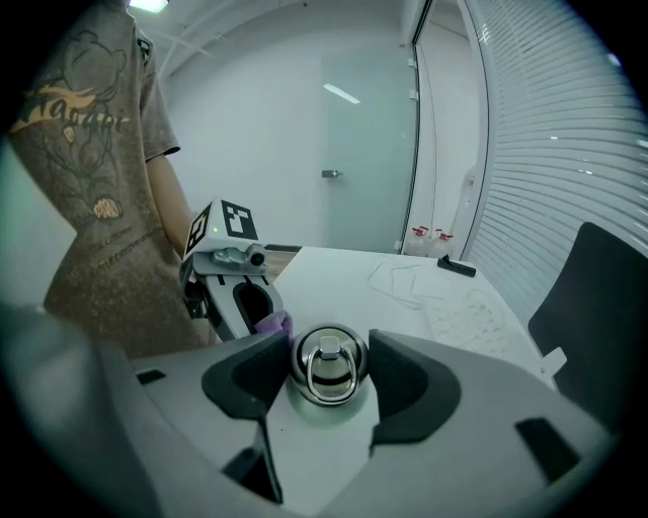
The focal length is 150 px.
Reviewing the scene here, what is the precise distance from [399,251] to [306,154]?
1433mm

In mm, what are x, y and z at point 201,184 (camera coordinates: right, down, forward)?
(-1894, -1107, 1798)

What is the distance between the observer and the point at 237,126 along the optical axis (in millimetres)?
1343

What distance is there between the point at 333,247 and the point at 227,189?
1.641 meters

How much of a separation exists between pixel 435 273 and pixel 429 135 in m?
1.637

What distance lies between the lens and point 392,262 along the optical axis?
0.439 m

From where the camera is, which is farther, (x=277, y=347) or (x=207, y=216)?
(x=207, y=216)

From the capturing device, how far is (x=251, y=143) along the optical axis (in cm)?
143.5

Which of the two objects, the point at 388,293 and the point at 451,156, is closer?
the point at 388,293

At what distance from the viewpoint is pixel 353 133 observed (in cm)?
118.7

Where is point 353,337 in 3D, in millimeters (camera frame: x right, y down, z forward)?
(18, 54, 96)

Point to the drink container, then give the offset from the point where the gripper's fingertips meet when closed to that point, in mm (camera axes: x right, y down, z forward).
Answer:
[326, 366], offset (6, 13, -25)

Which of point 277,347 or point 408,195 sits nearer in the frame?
point 277,347

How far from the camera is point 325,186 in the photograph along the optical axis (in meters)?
1.528

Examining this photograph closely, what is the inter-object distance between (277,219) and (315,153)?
905mm

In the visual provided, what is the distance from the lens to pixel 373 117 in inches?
41.75

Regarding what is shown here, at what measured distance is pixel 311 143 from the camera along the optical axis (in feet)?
4.407

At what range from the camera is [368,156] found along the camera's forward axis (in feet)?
4.116
